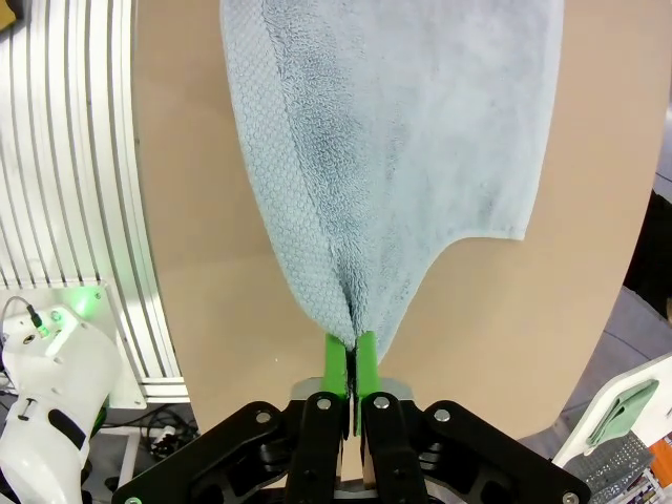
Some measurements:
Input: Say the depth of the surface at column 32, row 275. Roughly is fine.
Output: 17 inches
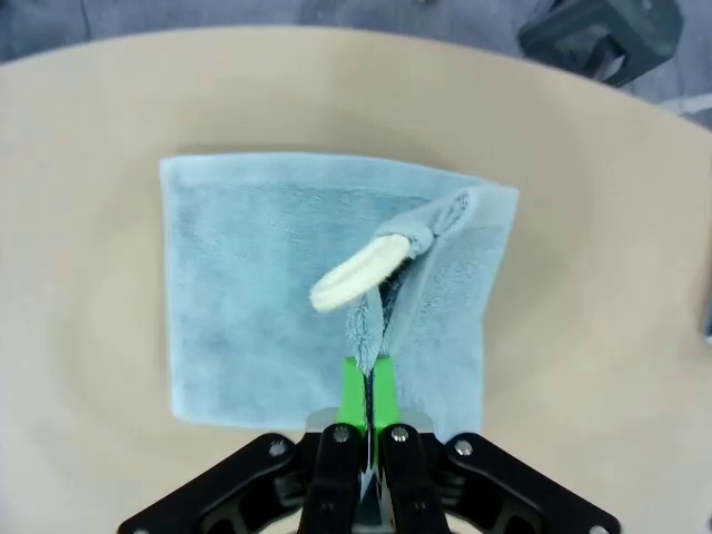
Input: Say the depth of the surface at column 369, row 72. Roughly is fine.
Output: 9 inches
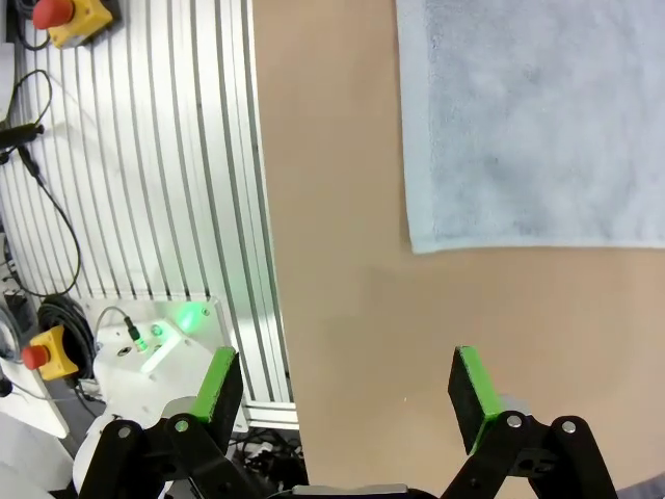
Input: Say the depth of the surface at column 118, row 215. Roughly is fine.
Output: 17 inches
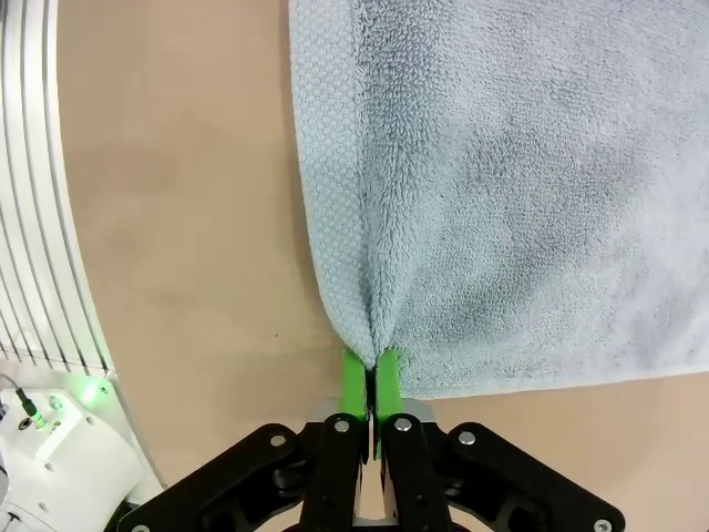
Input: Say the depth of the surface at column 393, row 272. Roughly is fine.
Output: 5 inches
